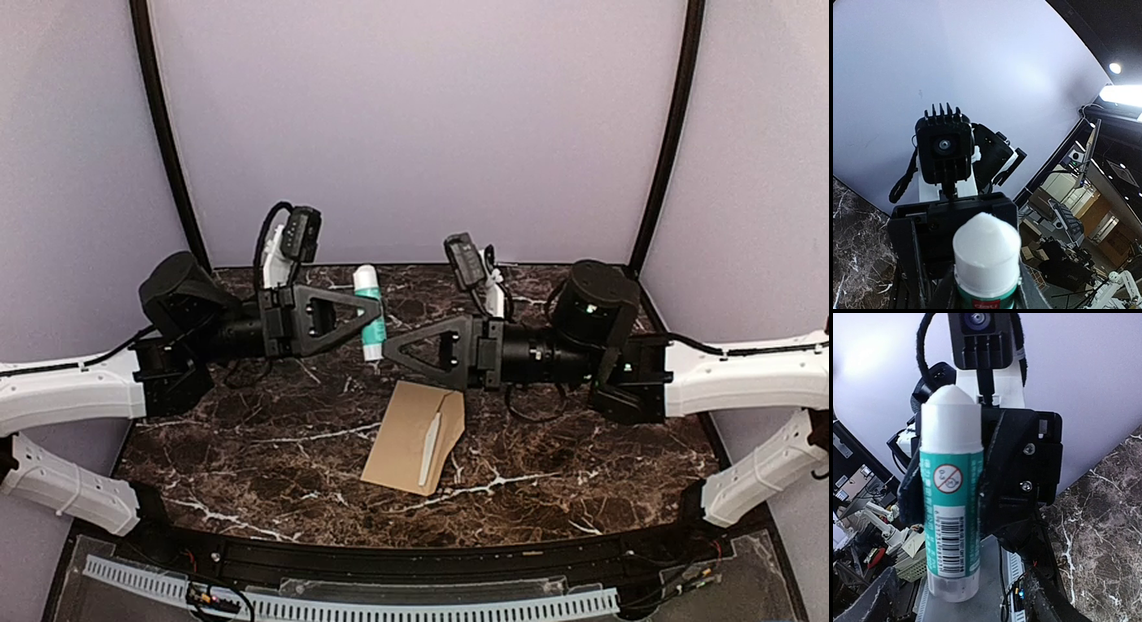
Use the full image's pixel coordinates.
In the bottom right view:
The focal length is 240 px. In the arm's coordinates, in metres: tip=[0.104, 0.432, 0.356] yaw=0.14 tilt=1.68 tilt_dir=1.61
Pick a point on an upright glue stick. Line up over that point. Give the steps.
Upright glue stick: pixel (950, 498)
Where the gripper would land: (961, 578)
Gap right in the image ≈ 0.025 m (measured in the arm's xy plane; from this camera angle, the point appears left of the landing spot)
Gap up in the image ≈ -0.003 m
Image right, in the arm's axes = (cos(yaw), sin(yaw)) = (cos(0.14), sin(0.14)) = (0.990, 0.140)
Image up, in the arm's axes = (-sin(yaw), cos(yaw)) = (-0.140, 0.990)
Move = gap right · image right + gap up · image up = 0.025 · (0.990, 0.140) + (-0.003) · (-0.140, 0.990) = (0.025, 0.001) m
New position = tip + move = (0.104, 0.432) + (0.025, 0.001) = (0.129, 0.433) m
Length of the move = √(0.025² + 0.001²) = 0.025 m
Lined up already (within 0.02 m)? 0.025 ≥ 0.02, so no
